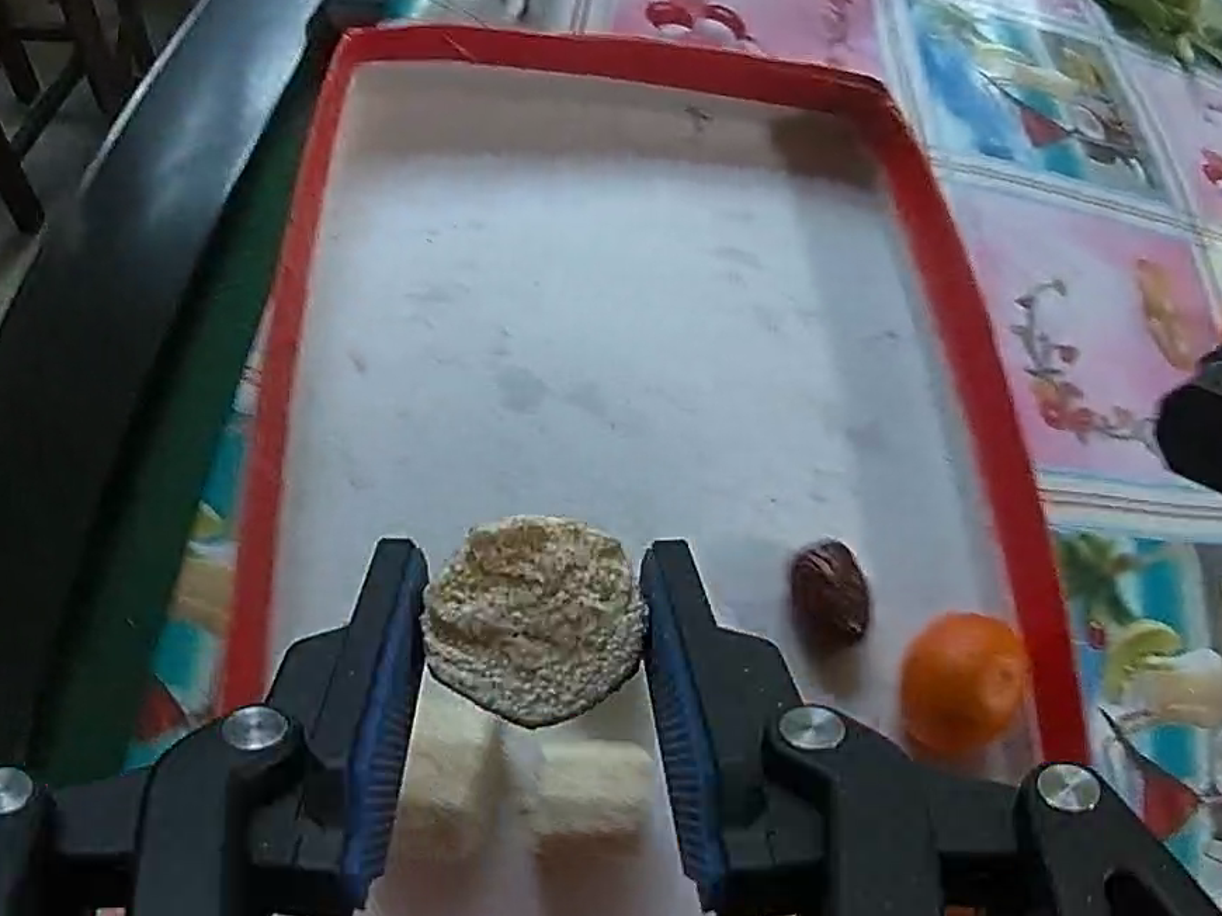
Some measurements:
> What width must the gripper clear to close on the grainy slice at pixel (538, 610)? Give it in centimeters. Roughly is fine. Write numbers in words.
three centimetres
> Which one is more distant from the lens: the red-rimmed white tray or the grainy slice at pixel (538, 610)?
the red-rimmed white tray
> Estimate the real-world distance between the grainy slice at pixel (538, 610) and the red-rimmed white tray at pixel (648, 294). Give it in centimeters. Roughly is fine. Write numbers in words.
seventeen centimetres
